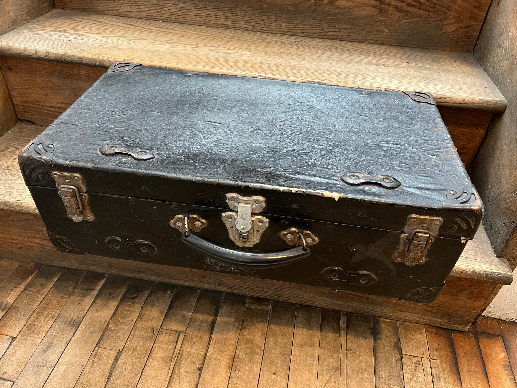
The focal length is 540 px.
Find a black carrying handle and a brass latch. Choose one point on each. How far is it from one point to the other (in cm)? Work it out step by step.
Black carrying handle: pixel (245, 255), depth ≈ 72.2 cm
Brass latch: pixel (245, 219), depth ≈ 71.7 cm
Gap across the image ≈ 4.8 cm
Depth gap = 72.2 - 71.7 = 0.5 cm
Total distance = sqrt(gap across the image^2 + depth gap^2) = sqrt(4.8^2 + 0.5^2) = 4.8 cm
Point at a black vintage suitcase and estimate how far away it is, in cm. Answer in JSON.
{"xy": [257, 180], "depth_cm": 69.7}
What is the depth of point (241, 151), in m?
0.743
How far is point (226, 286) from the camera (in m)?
0.986
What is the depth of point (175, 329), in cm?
92.2
